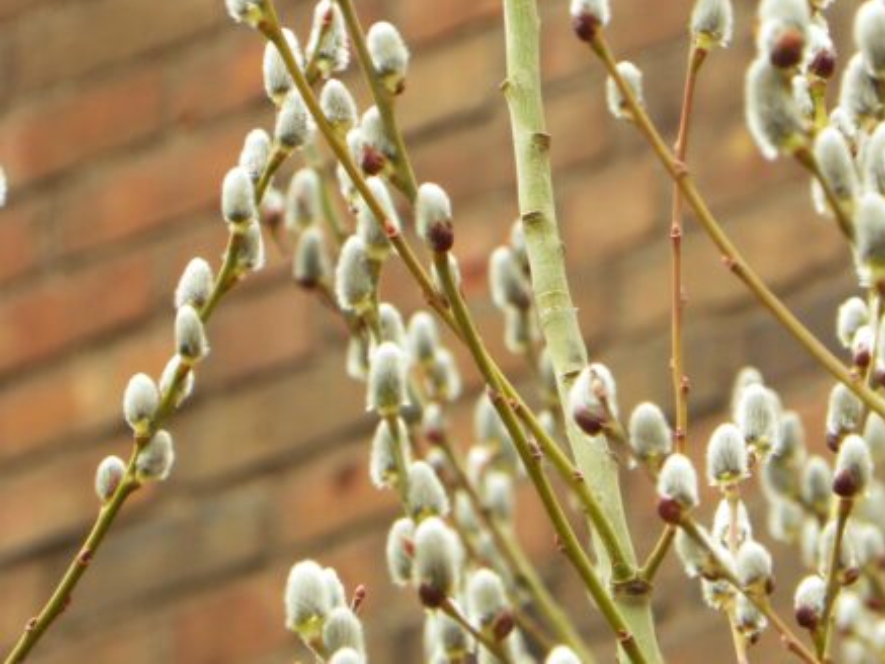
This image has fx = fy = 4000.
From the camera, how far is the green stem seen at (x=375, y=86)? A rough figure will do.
1.4 meters.
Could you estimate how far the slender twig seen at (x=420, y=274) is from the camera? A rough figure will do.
1.4 meters.
